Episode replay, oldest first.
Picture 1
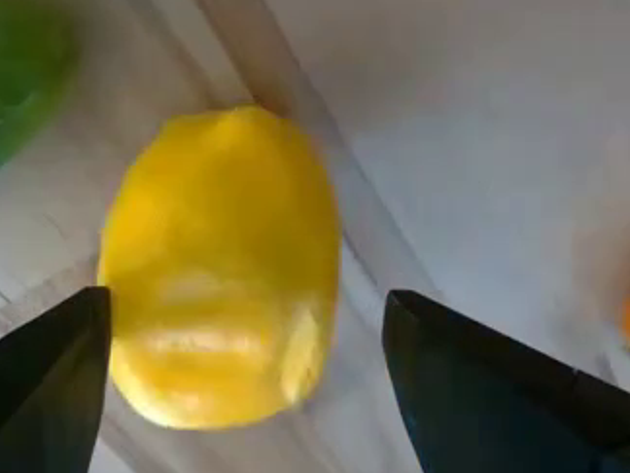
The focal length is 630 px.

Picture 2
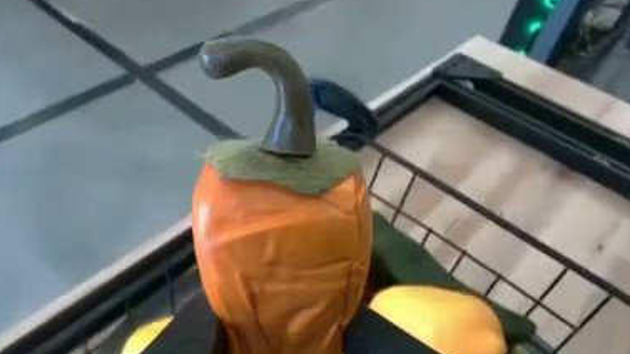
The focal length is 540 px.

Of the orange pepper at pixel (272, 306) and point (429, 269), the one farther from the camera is point (429, 269).
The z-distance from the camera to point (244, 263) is 86 millimeters.
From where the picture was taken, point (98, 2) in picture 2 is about 2498 millimeters away.
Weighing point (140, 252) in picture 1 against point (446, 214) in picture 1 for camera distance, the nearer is point (140, 252) in picture 1.
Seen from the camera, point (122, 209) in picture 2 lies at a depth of 1554 millimeters.
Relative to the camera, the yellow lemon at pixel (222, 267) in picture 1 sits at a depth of 102 millimeters.
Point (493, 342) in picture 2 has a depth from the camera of 257 millimeters.
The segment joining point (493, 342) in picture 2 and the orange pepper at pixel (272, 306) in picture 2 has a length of 200 millimeters.
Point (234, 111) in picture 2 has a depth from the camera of 2025 millimeters.
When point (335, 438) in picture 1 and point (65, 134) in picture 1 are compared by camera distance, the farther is point (335, 438) in picture 1.
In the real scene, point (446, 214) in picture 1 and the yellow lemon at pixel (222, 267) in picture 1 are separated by 73 millimeters, point to point.
